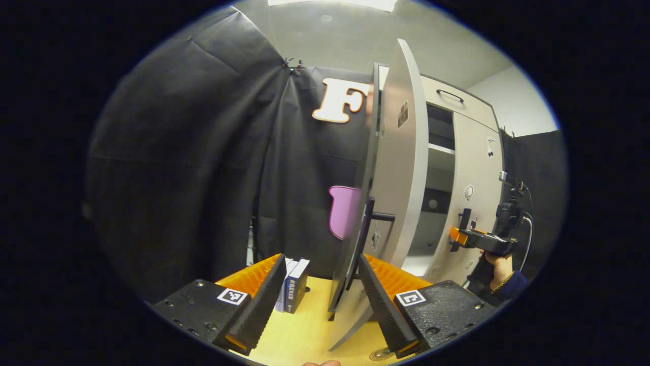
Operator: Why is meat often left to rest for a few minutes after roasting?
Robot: Resting lets the juices redistribute so the meat stays moist when it is cut.
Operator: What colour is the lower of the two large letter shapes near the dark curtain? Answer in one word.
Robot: Purple
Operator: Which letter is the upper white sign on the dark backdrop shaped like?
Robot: It is shaped like the letter F.
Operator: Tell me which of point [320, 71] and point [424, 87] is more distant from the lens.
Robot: point [320, 71]
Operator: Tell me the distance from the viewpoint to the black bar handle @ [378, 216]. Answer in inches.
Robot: 6.7
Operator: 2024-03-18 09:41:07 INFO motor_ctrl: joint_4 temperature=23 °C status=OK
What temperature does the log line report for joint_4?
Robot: 23 °C
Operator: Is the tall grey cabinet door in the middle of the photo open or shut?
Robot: The cabinet door is open.
